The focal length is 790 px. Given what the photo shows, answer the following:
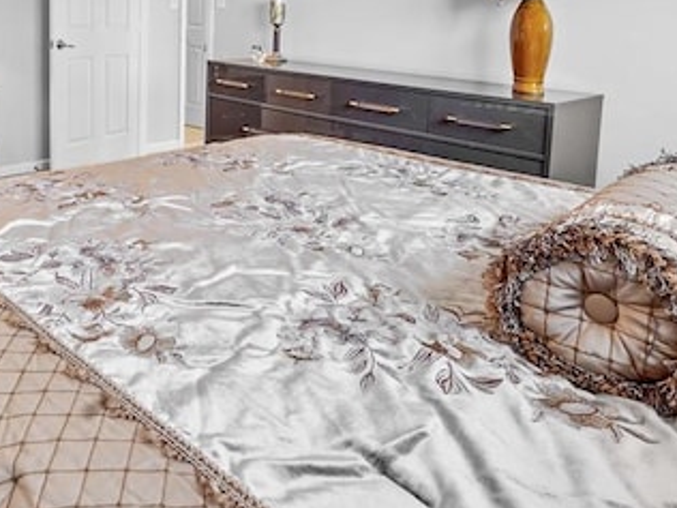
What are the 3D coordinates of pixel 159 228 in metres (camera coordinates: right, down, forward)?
(-0.36, -0.05, 1.56)

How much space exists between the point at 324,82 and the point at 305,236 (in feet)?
7.65

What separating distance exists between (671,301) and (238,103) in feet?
11.2

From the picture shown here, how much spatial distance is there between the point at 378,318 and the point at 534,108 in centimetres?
215

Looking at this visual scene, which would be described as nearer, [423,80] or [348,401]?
[348,401]

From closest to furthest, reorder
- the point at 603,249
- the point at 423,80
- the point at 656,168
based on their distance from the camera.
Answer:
the point at 603,249 → the point at 656,168 → the point at 423,80

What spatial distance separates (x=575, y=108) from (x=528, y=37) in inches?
13.8

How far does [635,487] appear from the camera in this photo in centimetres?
88

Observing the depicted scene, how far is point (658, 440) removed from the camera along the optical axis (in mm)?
965

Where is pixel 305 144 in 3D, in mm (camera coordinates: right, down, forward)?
(-112, -360, 2585)

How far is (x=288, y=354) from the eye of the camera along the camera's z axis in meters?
1.07

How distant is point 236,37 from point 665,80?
100 inches

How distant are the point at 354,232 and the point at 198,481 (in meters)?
0.90

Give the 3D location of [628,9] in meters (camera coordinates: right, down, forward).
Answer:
(1.16, -1.00, 3.36)

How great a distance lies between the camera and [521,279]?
44.6 inches

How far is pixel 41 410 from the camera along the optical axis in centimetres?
86

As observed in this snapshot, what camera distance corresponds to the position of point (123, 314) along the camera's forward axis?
1.14 meters

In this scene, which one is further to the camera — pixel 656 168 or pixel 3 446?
pixel 656 168

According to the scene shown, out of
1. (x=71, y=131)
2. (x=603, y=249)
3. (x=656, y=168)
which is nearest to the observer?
(x=603, y=249)

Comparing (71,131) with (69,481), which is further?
(71,131)

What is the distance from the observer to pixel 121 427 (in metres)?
0.85

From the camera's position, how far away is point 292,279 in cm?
133

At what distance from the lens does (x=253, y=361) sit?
3.42 ft
